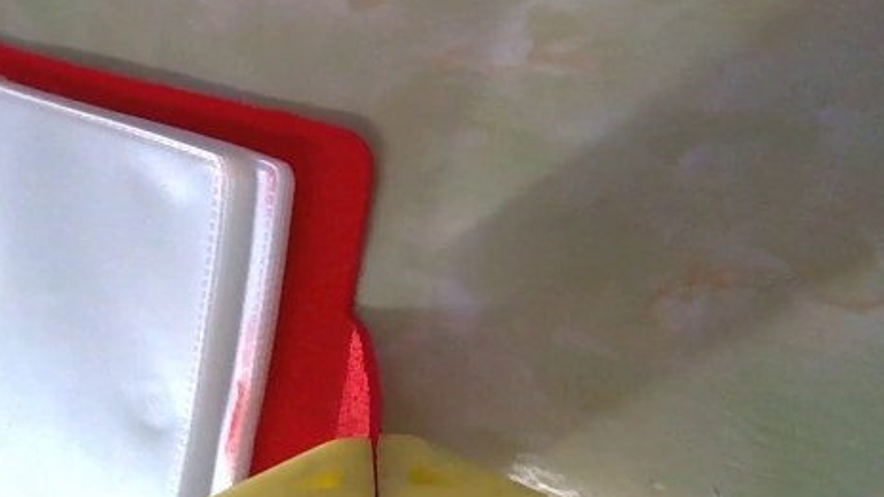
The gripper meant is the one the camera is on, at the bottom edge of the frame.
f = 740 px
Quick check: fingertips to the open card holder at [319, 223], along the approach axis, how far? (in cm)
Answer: 3.6 centimeters
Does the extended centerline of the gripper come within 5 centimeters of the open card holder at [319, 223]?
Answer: yes
